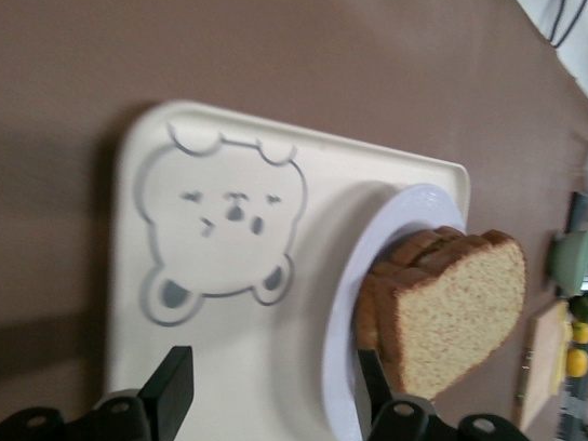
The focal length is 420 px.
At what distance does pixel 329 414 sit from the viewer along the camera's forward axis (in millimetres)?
280

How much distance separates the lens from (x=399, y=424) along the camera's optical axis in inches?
4.16

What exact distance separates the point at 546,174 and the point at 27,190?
31.22 inches

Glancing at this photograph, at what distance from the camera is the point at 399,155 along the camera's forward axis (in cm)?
33.7

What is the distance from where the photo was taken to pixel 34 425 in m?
0.103

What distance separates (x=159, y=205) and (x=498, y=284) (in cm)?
26.9

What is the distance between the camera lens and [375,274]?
0.975 ft

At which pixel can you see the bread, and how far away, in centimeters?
(459, 311), 30.6 centimeters

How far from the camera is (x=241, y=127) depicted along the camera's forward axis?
0.233 metres

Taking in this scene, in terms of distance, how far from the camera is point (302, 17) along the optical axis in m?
0.259

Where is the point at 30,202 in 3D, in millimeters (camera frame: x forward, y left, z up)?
(166, 104, 7)

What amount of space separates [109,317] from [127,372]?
30 millimetres

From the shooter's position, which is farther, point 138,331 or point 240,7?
point 240,7

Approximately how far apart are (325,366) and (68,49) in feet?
0.724

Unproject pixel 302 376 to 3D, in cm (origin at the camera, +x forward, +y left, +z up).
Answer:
(30.1, -0.6, -11.3)

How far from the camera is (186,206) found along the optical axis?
21.4 centimetres

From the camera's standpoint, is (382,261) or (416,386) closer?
(416,386)

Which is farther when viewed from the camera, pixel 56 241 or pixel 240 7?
pixel 240 7
